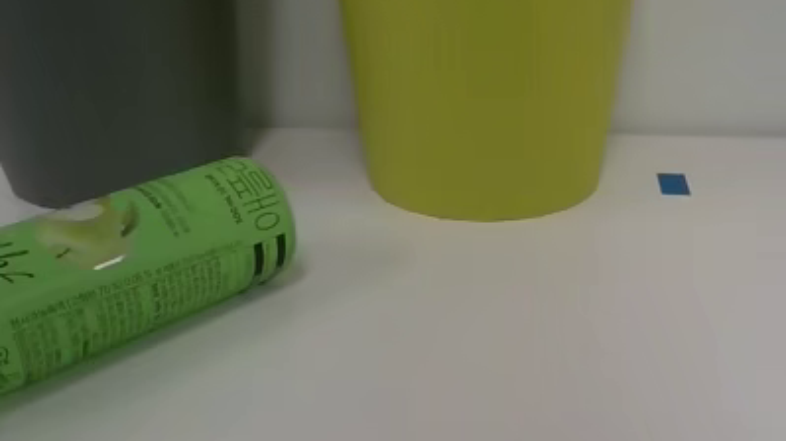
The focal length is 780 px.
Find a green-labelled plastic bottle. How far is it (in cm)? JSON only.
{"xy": [69, 288], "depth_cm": 30.5}
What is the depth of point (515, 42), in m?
0.411
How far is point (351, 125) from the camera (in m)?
0.635
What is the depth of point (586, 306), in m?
0.382
